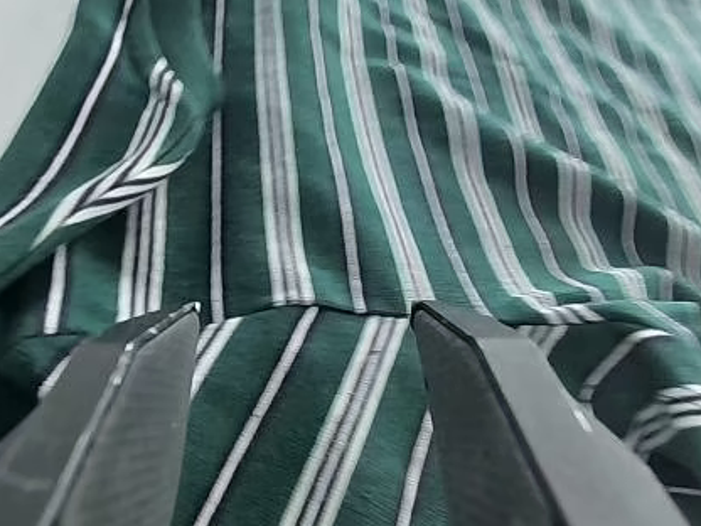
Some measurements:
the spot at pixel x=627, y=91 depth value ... 31.2 centimetres
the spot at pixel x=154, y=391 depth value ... 7.1 centimetres
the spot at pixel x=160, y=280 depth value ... 13.9 centimetres
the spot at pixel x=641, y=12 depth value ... 38.4 centimetres
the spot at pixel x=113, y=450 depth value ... 5.7 centimetres
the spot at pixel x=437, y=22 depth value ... 27.7 centimetres
